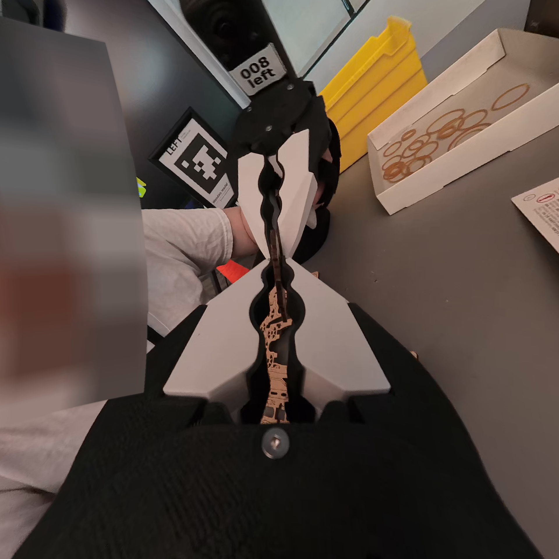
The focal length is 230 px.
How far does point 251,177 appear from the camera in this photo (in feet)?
0.614

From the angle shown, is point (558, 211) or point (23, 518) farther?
point (23, 518)

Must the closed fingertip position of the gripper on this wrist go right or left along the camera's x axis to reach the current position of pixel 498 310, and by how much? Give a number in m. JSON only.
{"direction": "right", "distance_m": 0.146}

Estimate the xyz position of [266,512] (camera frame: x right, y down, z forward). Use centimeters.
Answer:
(-0.2, 4.1, 4.1)

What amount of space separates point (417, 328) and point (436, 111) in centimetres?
33.0

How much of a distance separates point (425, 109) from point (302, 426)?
1.481 ft

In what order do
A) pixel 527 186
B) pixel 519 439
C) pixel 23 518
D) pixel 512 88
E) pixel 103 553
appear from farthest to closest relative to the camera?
pixel 512 88 > pixel 23 518 > pixel 527 186 > pixel 519 439 > pixel 103 553

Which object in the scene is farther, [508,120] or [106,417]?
[508,120]

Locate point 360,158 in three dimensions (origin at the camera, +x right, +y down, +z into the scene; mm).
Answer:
(150, -222, 431)

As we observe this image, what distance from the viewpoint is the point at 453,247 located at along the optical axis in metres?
0.202

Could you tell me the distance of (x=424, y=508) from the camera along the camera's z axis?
0.041m

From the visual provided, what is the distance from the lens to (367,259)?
0.269 meters

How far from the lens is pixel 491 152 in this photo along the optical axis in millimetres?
215

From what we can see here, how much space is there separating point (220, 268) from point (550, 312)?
1.988 meters

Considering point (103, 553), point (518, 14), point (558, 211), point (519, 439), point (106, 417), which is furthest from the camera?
point (518, 14)

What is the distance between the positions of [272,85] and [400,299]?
0.715ft

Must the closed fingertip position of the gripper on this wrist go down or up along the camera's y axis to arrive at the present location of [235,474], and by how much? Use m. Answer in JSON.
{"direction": "down", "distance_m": 0.051}

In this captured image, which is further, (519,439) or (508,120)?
(508,120)

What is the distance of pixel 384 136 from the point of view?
37.5 centimetres

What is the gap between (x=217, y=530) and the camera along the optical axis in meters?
0.039

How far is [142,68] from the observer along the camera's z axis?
45.73 inches

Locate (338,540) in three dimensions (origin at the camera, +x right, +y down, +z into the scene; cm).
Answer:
(1.0, 4.3, 3.8)

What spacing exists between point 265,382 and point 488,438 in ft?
0.624

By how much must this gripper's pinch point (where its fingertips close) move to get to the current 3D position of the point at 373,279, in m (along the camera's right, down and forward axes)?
(0.101, 0.014, 0.093)

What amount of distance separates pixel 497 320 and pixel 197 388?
0.185 metres

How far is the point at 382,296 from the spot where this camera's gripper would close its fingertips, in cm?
12.8

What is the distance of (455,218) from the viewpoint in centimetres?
21.6
